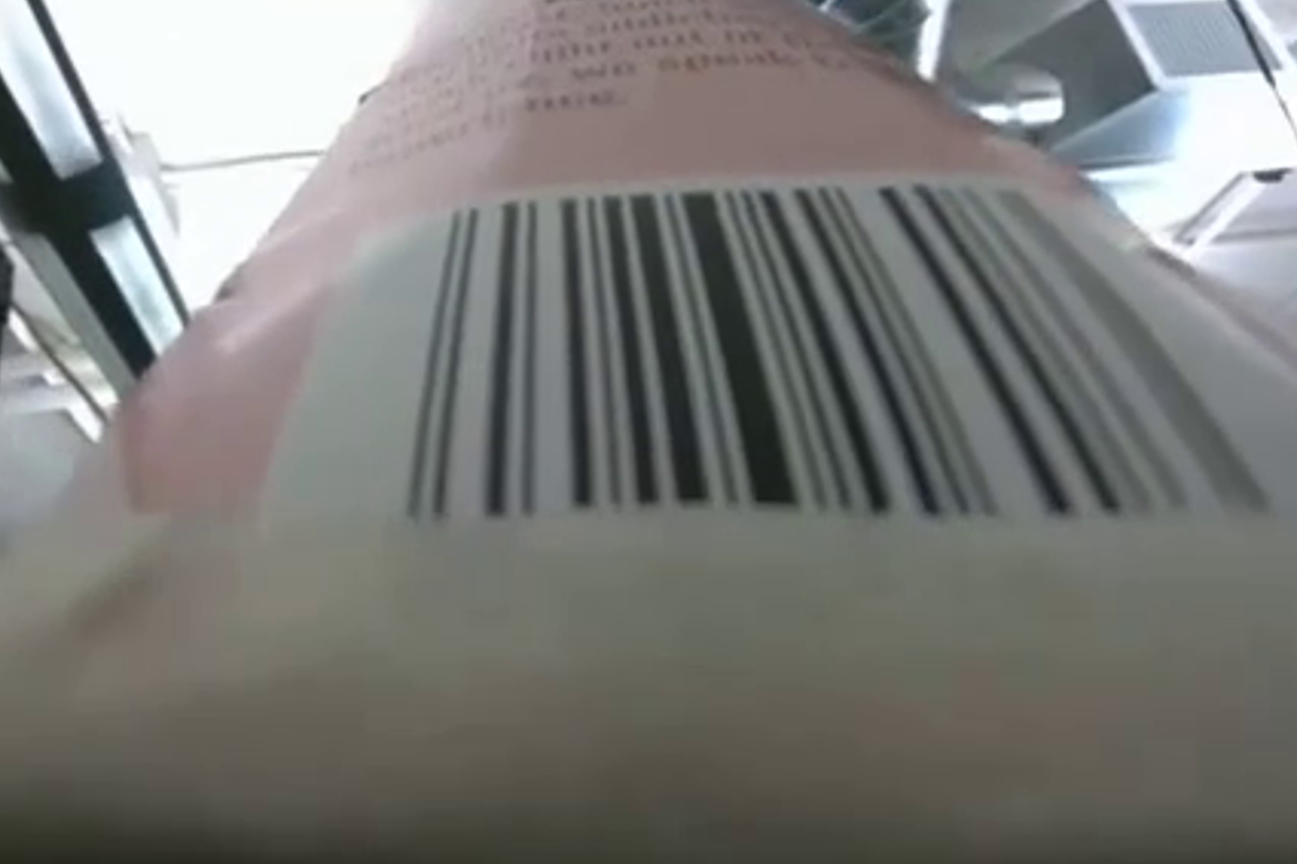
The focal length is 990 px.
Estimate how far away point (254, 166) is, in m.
2.15
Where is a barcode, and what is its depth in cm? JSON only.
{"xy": [849, 352], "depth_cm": 5.3}
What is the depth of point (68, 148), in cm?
148.4
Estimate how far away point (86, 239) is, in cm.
163.1
